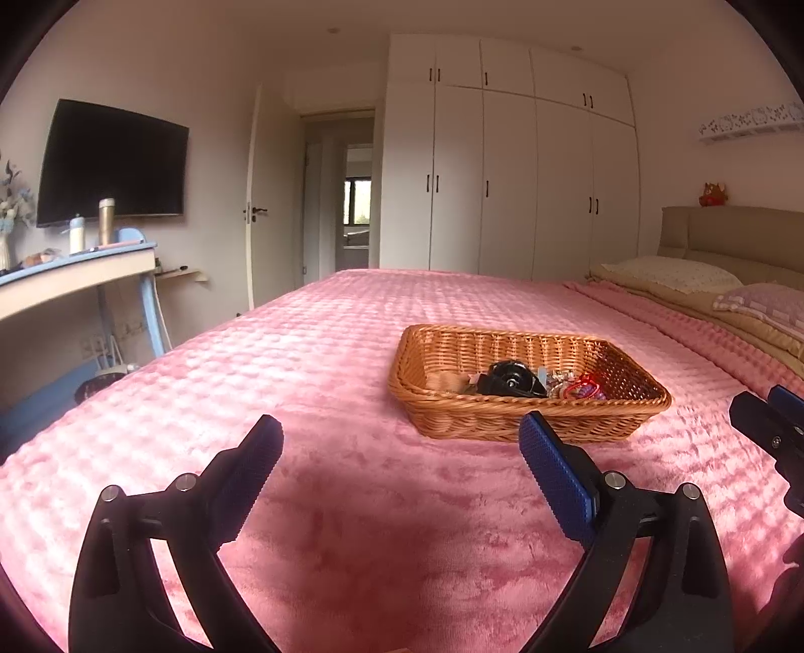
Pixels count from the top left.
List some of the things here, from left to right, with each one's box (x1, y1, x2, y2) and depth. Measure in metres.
- white wardrobe: [380, 35, 639, 279], 1.891 m
- brown wicker basket: [388, 324, 672, 444], 0.274 m
- black round device: [477, 360, 548, 398], 0.304 m

